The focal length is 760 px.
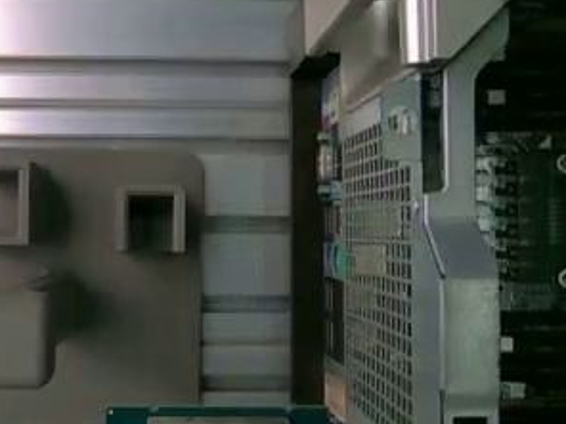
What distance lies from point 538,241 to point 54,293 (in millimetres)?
231

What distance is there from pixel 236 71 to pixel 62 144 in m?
0.10

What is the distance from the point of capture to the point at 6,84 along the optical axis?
36.7 cm

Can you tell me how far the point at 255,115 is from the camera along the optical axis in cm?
38.7

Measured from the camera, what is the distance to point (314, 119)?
37.1 centimetres

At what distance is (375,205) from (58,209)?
163mm

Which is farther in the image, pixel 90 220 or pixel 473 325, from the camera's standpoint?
pixel 90 220

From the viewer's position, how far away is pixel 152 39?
37.9cm

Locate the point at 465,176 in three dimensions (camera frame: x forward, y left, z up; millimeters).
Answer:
(240, -54, 11)

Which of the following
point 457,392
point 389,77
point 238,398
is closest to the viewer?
point 457,392

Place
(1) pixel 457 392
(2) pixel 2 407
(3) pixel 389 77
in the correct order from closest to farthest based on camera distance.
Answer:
(1) pixel 457 392 < (3) pixel 389 77 < (2) pixel 2 407

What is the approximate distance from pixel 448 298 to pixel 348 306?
10.7 cm

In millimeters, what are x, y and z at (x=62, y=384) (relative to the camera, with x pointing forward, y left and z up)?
(361, 108, -85)

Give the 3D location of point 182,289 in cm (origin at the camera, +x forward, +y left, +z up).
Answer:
(37.3, 5.0, -3.8)

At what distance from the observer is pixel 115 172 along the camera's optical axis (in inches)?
14.53

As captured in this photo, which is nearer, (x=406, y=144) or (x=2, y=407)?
(x=406, y=144)

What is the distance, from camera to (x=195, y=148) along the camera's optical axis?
1.253 ft

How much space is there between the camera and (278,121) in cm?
38.9

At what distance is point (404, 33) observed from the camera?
0.770 ft

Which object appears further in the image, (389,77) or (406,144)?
(389,77)

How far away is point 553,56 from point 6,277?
287mm

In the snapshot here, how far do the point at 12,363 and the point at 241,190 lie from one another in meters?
0.18

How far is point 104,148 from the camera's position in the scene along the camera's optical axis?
374mm
